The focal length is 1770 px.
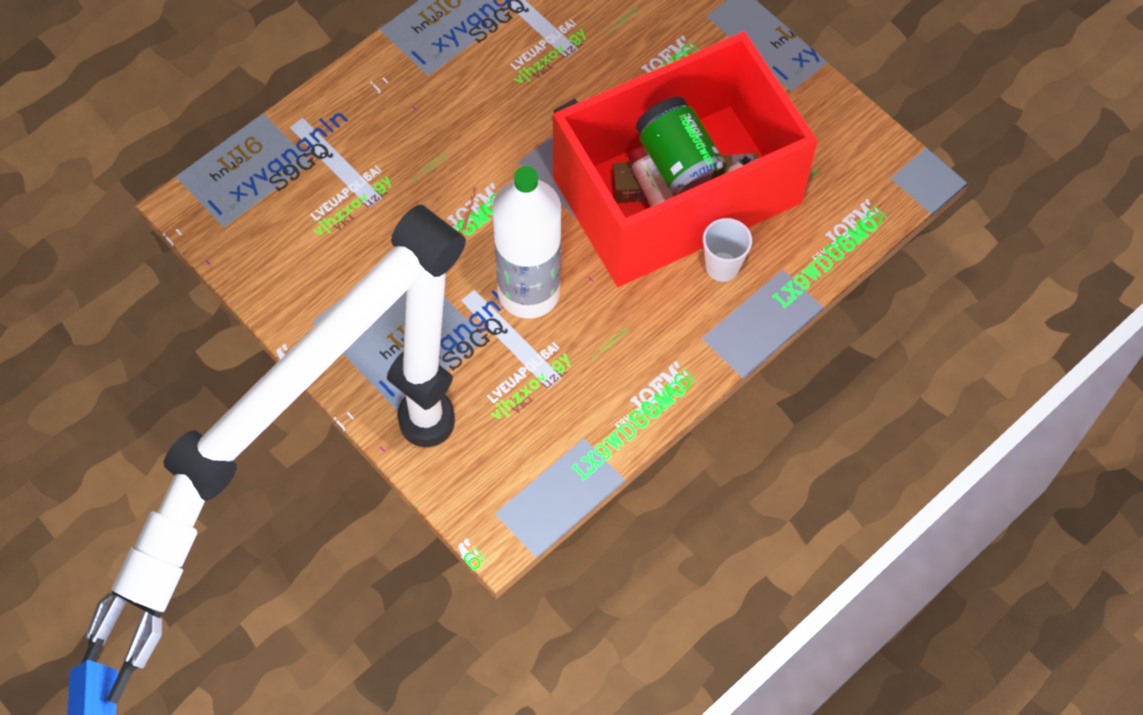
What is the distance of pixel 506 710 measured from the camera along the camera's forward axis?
2847mm

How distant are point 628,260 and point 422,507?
0.438m

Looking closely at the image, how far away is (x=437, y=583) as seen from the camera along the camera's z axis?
2935mm

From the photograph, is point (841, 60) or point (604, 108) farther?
point (841, 60)

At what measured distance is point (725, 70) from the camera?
250.8cm

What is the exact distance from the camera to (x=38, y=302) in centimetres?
314.6

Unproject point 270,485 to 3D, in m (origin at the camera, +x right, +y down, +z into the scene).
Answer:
(-0.512, 0.218, 3.005)

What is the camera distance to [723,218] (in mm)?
2458

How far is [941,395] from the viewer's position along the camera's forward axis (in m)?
3.088

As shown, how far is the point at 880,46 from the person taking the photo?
3394mm

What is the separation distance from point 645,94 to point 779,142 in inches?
8.01

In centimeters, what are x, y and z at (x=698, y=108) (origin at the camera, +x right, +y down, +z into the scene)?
(18.5, -36.1, 256.7)

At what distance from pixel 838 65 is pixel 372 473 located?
3.908 feet

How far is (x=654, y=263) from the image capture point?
2475 mm

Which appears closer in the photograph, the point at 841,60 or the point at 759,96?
the point at 759,96

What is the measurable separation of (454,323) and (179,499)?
54.7 centimetres

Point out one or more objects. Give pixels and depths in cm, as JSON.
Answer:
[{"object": "cup", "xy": [725, 248], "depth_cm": 249.5}, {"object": "bottle", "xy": [528, 245], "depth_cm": 227.0}]

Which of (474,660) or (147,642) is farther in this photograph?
(474,660)
